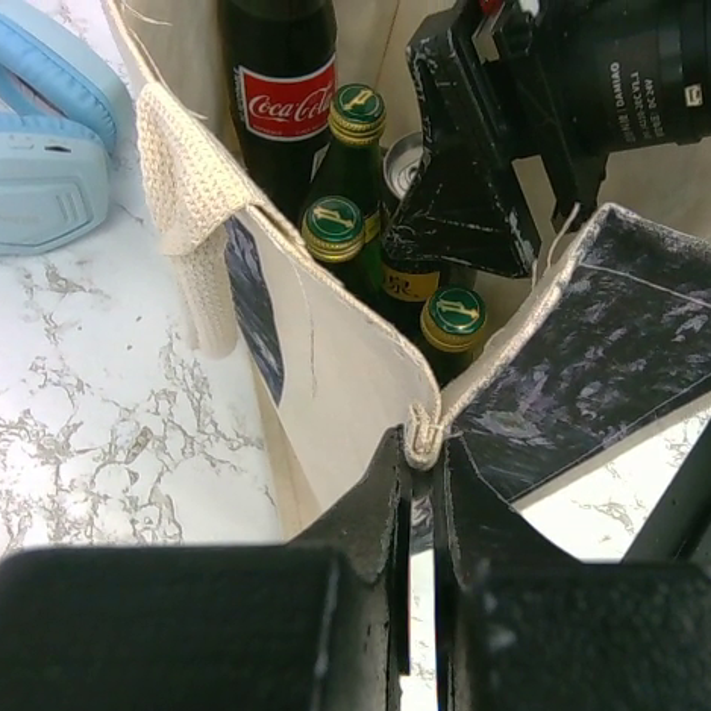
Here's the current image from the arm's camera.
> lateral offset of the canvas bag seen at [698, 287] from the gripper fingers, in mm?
right by 71 mm
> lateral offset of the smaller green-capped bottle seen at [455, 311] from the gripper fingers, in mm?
right by 12 mm
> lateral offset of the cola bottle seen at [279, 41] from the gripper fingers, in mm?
left by 74 mm
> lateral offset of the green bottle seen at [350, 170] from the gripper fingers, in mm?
left by 40 mm
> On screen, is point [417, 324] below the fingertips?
no
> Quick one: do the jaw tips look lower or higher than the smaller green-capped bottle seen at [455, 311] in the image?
lower
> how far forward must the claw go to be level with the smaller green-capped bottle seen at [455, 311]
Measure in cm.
10.0 cm
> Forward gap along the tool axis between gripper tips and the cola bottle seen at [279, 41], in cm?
23.2 cm
